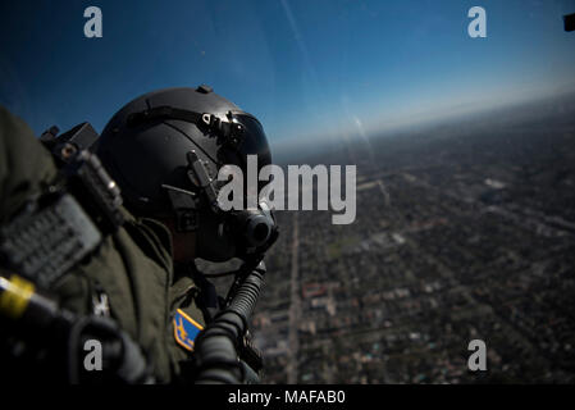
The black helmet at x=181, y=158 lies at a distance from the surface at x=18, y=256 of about 32.9 centimeters.
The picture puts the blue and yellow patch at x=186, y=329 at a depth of 49.9 centimeters.
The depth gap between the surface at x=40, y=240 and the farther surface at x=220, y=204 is 32.6 centimeters.
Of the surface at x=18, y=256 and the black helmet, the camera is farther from the black helmet.
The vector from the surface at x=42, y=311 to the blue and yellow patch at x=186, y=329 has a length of 26.4 centimeters.
